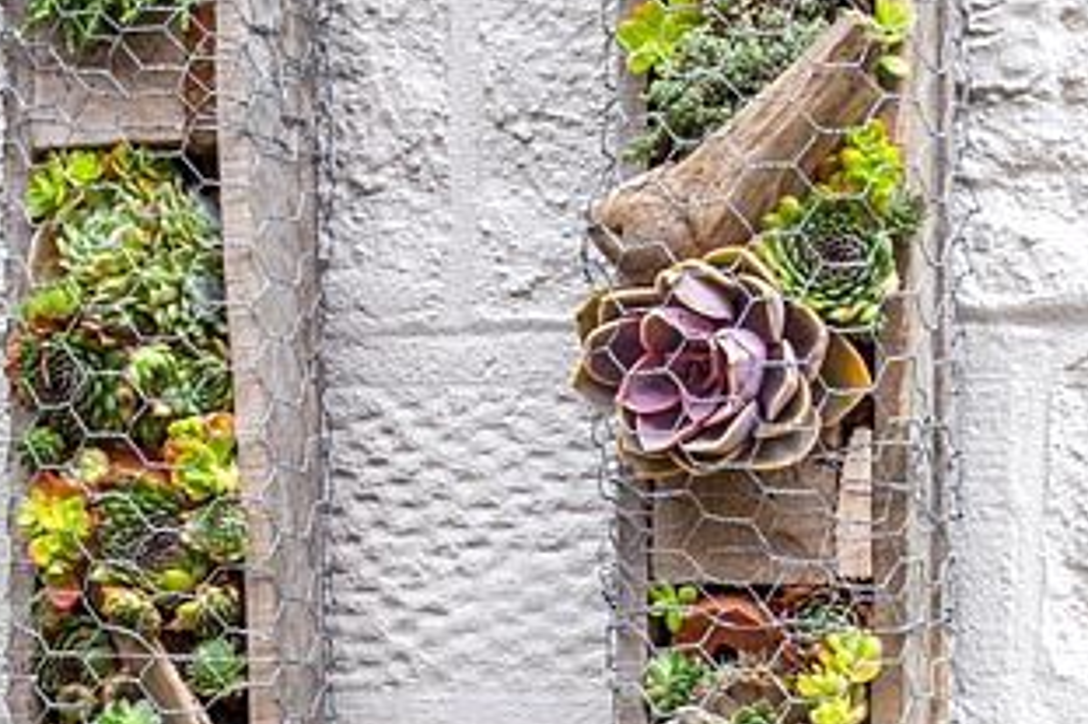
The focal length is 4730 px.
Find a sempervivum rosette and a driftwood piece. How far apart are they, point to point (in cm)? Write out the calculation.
Sempervivum rosette: at (715, 368), depth ≈ 186.8 cm
Driftwood piece: at (746, 159), depth ≈ 186.6 cm
Offset in the image plane ≈ 8.3 cm
Depth offset = 186.8 − 186.6 = 0.2 cm
Straight-line distance = √(offset in the image plane² + depth offset²) = √(8.3² + 0.2²) = 8.3 cm
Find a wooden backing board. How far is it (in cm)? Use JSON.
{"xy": [900, 568], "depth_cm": 190.3}
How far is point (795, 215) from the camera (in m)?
1.877
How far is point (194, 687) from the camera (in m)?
1.977
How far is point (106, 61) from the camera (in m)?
1.977
